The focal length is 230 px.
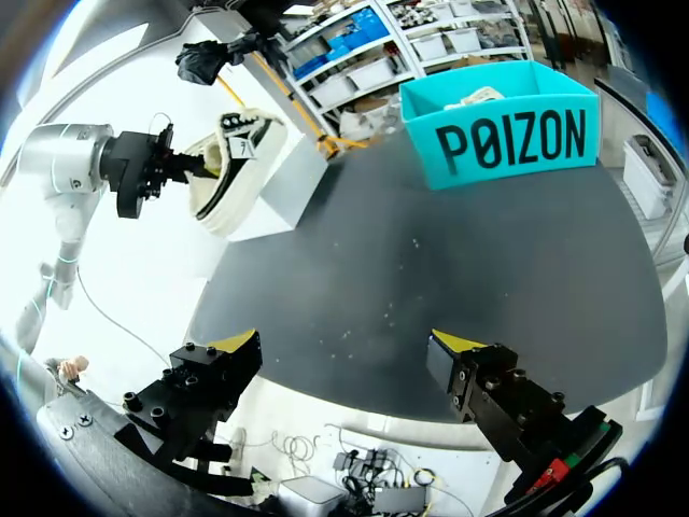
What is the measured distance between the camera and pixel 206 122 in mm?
1367

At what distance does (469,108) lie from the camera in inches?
10.04

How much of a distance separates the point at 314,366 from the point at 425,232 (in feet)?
0.949

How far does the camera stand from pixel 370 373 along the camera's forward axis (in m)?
0.284

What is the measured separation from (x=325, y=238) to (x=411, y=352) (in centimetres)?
31.5

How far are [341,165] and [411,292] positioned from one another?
0.507 m

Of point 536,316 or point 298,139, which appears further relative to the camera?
point 298,139

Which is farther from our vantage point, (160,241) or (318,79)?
(318,79)

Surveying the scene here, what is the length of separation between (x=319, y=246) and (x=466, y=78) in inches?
22.70

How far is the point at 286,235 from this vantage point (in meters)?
0.606

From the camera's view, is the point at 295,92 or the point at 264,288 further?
the point at 295,92

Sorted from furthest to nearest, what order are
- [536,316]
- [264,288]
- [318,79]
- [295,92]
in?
[318,79] → [295,92] → [264,288] → [536,316]

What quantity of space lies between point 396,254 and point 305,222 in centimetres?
30.1

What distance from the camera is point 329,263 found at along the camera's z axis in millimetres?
453

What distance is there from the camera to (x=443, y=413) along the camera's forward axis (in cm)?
20.4

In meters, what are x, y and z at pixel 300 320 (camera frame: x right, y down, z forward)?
(-0.082, 0.119, 0.405)

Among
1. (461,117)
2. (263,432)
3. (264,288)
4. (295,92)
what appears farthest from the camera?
(295,92)

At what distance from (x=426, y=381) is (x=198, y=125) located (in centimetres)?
206.2

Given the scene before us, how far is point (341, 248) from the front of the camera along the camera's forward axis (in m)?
0.459

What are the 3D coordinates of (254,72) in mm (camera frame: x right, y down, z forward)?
(-916, -1844, 1608)

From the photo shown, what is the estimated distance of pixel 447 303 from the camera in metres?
0.284

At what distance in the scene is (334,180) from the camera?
2.125 feet

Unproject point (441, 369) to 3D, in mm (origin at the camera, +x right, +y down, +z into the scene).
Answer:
(46, 54, 91)
